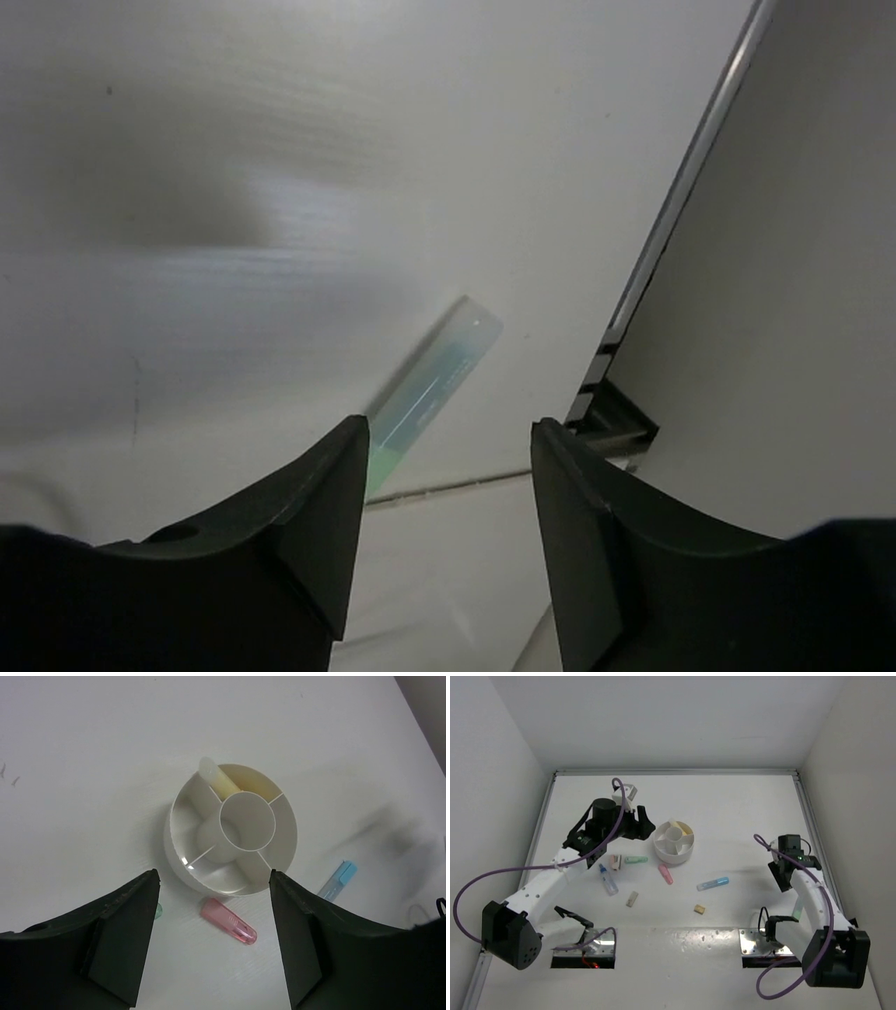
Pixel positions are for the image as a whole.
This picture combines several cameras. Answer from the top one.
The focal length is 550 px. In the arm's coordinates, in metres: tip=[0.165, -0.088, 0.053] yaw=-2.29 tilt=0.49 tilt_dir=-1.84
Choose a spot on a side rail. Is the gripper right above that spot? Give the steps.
Side rail: at (661, 231)
Where the gripper would land: (357, 289)
Error right in the image ≈ 0.153 m
Error up in the image ≈ -0.011 m (as if seen from straight overhead; perspective puts the point's pixel above the landing spot)
Image right, in the arm's axes = (cos(yaw), sin(yaw)) = (cos(-2.29), sin(-2.29)) = (-0.659, -0.752)
Image up, in the arm's axes = (-sin(yaw), cos(yaw)) = (0.752, -0.659)
Move = error right × image right + error up × image up = 0.153 × (-0.659, -0.752) + (-0.011) × (0.752, -0.659) = (-0.109, -0.108) m
Target = tip + move = (0.165, -0.088) + (-0.109, -0.108) = (0.056, -0.196) m
Length of the move = √((-0.109)² + (-0.108)²) = 0.153 m
Lined up (within 0.02 m)? 0.153 ≥ 0.02, so no
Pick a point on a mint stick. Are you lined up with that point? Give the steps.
Mint stick: at (427, 386)
Where the gripper would land: (357, 289)
Error right in the image ≈ 0.026 m
Error up in the image ≈ -0.058 m
Image right, in the arm's axes = (cos(yaw), sin(yaw)) = (cos(-2.29), sin(-2.29)) = (-0.659, -0.752)
Image up, in the arm's axes = (-sin(yaw), cos(yaw)) = (0.752, -0.659)
Move = error right × image right + error up × image up = 0.026 × (-0.659, -0.752) + (-0.058) × (0.752, -0.659) = (-0.061, 0.019) m
Target = tip + move = (0.165, -0.088) + (-0.061, 0.019) = (0.104, -0.069) m
Length of the move = √((-0.061)² + 0.019²) = 0.064 m
Lined up (within 0.02 m)? 0.064 ≥ 0.02, so no
